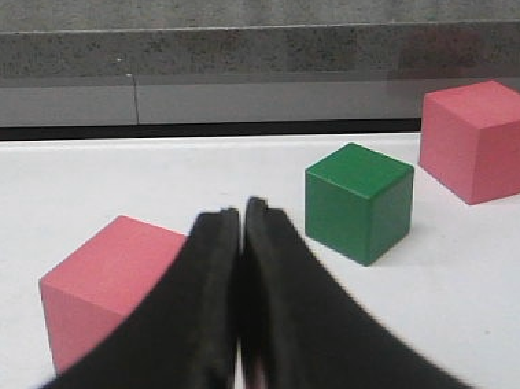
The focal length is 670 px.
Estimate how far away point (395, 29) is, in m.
0.517
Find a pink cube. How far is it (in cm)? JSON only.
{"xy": [109, 286], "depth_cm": 30.4}
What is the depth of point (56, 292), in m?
0.309
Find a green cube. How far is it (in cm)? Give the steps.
Pixel: (357, 203)
Edge pixels: (305, 184), (410, 223)
Span in the image = sqrt((410 - 305)**2 + (223 - 184)**2) = 112 px
True span ~ 7.2 cm
Depth = focal length * true span / span in the image = 670 * 7.2 / 112 = 43.1 cm
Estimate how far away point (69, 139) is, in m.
0.571
